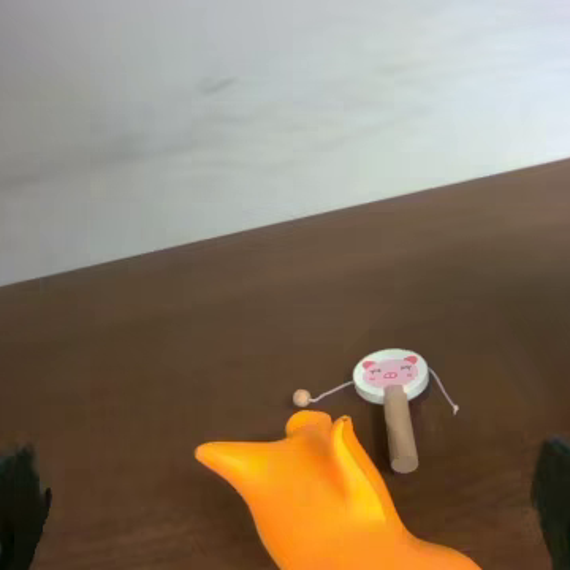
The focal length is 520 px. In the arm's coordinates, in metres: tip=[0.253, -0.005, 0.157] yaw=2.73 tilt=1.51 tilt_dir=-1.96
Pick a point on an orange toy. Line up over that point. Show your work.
Orange toy: pixel (304, 477)
Where the gripper would land: below the image
Offset right in the image ≈ -0.019 m
Offset up in the image ≈ 0.088 m
Image right, in the arm's axes = (cos(yaw), sin(yaw)) = (cos(2.73), sin(2.73)) = (-0.916, 0.400)
Image up, in the arm's axes = (-sin(yaw), cos(yaw)) = (-0.400, -0.916)
Move = offset right × image right + offset up × image up = -0.019 × (-0.916, 0.400) + 0.088 × (-0.400, -0.916) = (-0.018, -0.088) m
Target = tip + move = (0.253, -0.005) + (-0.018, -0.088) = (0.235, -0.093) m
Length of the move = √((-0.018)² + (-0.088)²) = 0.090 m
Already lined up (within 0.02 m)? 0.090 ≥ 0.02, so no
